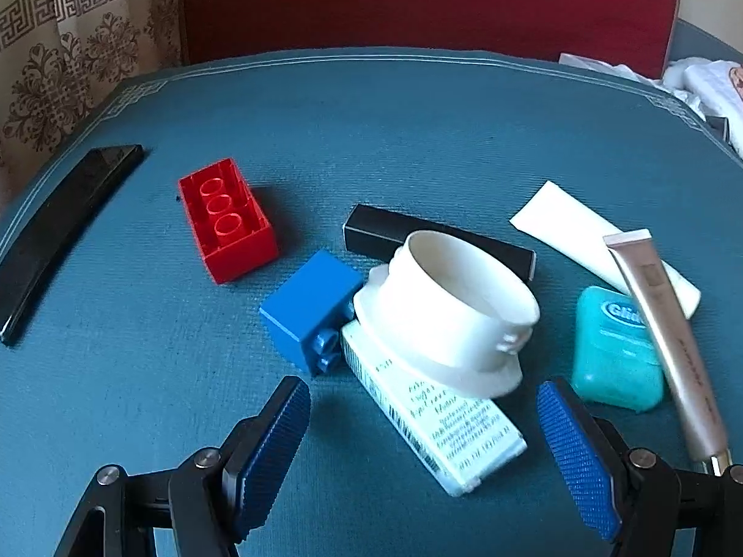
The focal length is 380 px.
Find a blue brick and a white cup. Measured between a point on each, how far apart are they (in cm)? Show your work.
Blue brick: at (303, 315), depth: about 11.2 cm
White cup: at (449, 298), depth: about 10.1 cm
Offset across the image: about 4.4 cm
Depth offset = 11.2 - 10.1 = 1.1 cm
Straight-line distance = sqrt(offset across the image^2 + depth offset^2) = sqrt(4.4^2 + 1.1^2) = 4.5 cm
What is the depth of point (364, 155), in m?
0.22
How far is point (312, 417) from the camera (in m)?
0.12
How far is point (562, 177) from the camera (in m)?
0.22
